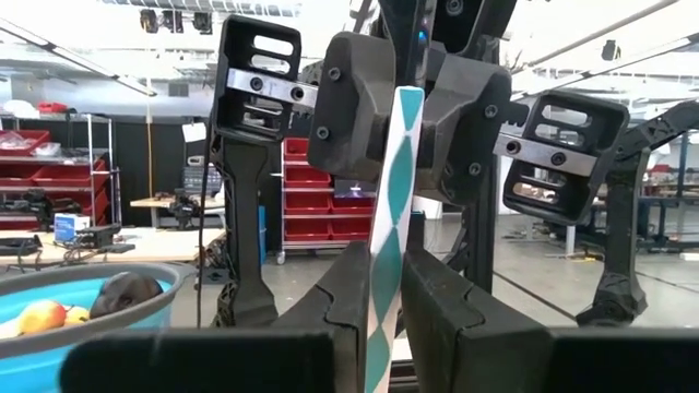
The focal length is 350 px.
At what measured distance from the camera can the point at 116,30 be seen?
3.861 meters

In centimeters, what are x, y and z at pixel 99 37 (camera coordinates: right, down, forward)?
(-280.6, -180.0, 388.3)

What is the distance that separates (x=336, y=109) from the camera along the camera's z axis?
0.508 feet

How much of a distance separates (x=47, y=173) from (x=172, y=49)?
1.895 m

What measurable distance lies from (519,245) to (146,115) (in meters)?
5.326

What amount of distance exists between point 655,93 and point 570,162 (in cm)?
596.8

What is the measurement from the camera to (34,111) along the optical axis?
3794mm

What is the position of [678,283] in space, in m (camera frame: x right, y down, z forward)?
(3.306, 0.849, 3.546)

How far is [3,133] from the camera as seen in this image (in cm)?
365.0

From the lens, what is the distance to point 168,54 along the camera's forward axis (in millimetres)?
4337

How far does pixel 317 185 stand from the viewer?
168.78 inches

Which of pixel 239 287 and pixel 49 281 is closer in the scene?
pixel 49 281

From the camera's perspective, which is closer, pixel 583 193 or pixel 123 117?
pixel 583 193

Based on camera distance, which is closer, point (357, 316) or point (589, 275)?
point (357, 316)

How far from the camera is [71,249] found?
1644 millimetres

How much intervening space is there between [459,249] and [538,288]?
135.70 inches

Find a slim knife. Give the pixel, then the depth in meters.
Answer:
(394, 197), 0.096 meters

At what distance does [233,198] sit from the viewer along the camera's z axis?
490mm
